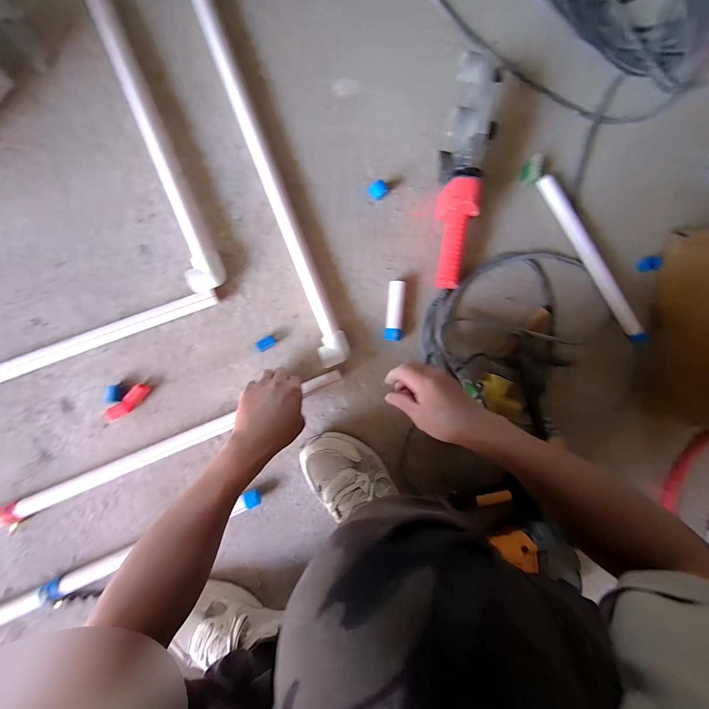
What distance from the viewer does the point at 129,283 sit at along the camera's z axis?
47.4cm

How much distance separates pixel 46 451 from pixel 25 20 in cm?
63.3

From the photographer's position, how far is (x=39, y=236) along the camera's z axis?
45.0 cm

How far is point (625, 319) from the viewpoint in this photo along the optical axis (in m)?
0.594

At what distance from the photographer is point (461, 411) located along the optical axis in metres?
0.381

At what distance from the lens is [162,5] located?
0.464 meters

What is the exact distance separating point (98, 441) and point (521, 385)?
2.316ft

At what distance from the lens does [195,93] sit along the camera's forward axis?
0.476 m

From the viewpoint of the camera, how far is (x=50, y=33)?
17.69 inches

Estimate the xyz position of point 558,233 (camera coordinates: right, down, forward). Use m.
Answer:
(0.388, -0.230, 0.578)

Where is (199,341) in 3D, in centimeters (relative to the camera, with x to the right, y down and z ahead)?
(-25.3, -2.1, 49.6)

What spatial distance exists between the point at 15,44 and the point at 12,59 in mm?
25

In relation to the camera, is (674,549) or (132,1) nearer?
(674,549)

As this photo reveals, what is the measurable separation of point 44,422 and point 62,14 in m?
0.613

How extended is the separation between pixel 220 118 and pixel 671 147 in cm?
92.1

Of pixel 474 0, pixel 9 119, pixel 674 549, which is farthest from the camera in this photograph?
pixel 474 0

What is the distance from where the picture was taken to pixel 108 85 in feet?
1.518

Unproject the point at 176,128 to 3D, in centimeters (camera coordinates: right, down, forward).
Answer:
(-28.0, -35.6, 47.8)

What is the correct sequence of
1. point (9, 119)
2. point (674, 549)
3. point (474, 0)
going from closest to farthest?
1. point (674, 549)
2. point (9, 119)
3. point (474, 0)

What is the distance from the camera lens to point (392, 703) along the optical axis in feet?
0.310

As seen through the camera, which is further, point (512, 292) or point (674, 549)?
point (512, 292)

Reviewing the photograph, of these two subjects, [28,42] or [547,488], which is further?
[28,42]

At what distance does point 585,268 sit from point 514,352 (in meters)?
0.231
